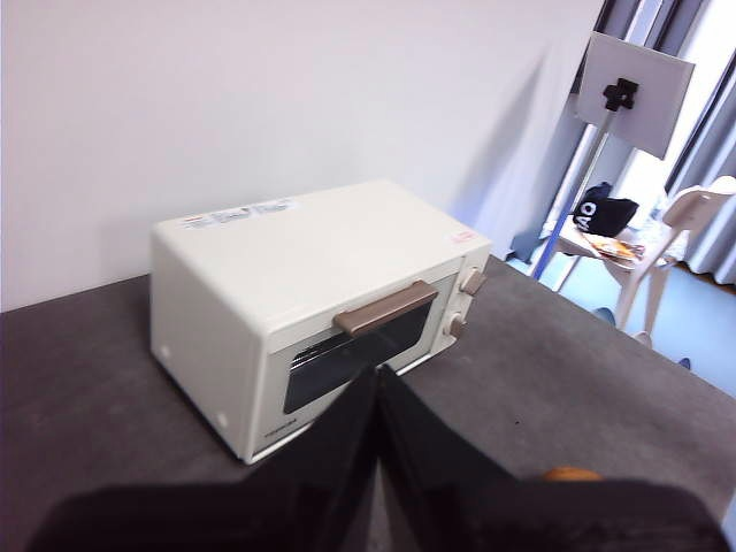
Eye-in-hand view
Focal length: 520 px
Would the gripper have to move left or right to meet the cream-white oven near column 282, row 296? left
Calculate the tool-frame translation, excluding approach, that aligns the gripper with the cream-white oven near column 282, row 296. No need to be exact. 9cm left, 12cm down
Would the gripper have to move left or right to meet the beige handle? left
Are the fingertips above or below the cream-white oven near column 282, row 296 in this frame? below
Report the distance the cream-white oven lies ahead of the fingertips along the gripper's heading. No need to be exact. about 34cm
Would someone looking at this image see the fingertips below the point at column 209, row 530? no
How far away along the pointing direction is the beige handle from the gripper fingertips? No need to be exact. about 35cm
